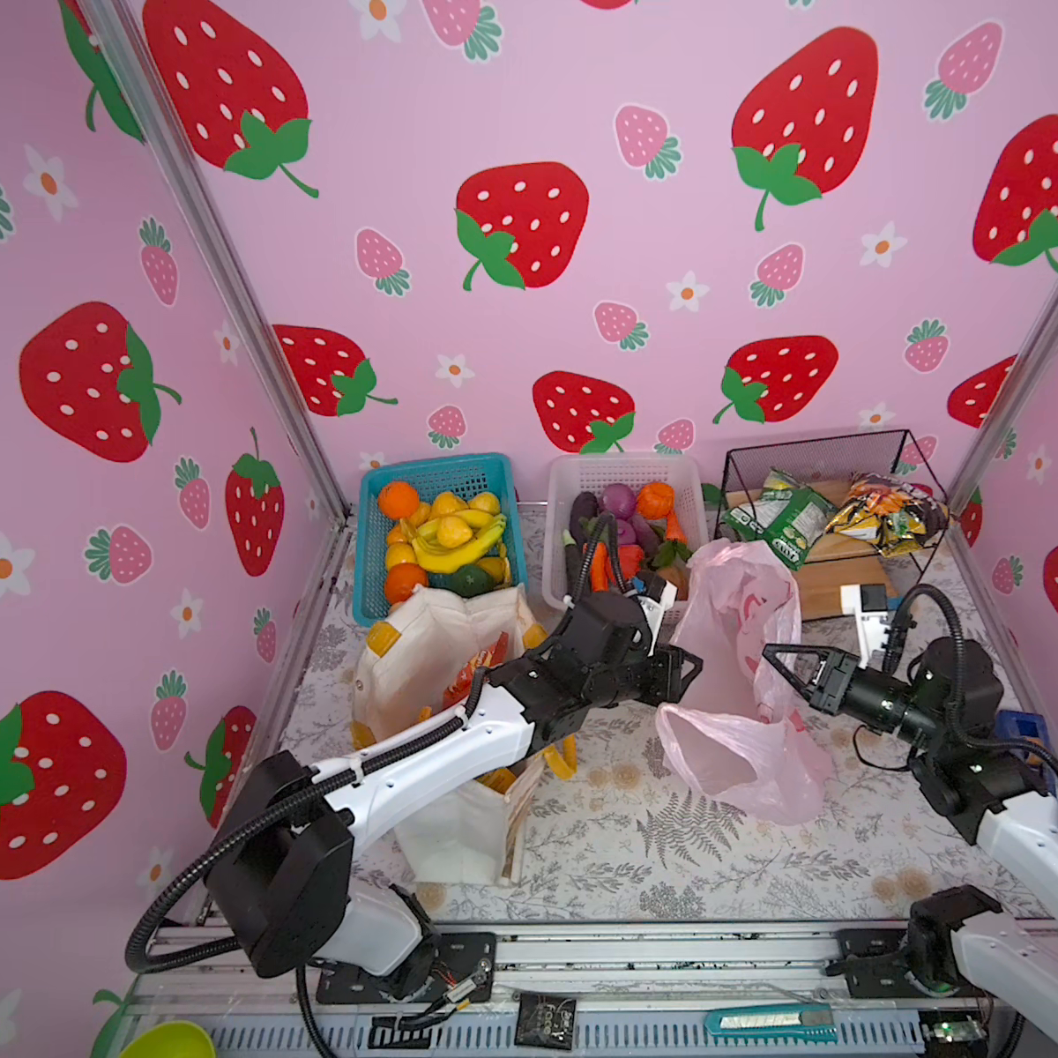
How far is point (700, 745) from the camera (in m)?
0.612
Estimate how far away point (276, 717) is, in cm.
101.0
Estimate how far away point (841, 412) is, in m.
1.122
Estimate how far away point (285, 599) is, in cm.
114.6
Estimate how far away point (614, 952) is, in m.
0.776
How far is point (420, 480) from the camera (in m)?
1.190
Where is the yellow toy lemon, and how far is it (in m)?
(453, 532), 1.085 m
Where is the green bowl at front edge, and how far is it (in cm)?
(171, 1033), 67.3 cm
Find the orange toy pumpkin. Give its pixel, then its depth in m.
(656, 500), 1.167 m
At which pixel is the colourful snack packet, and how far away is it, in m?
(896, 516), 0.923 m
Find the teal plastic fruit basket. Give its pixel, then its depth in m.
(471, 475), 1.207 m
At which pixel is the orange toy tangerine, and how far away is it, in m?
(399, 500), 1.148 m
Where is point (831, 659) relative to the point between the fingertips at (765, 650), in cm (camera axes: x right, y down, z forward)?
5.8, 0.4, -5.3
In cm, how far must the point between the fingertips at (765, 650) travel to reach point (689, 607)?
10.1
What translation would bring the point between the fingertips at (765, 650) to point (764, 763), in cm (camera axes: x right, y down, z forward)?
-2.5, 9.9, -10.2
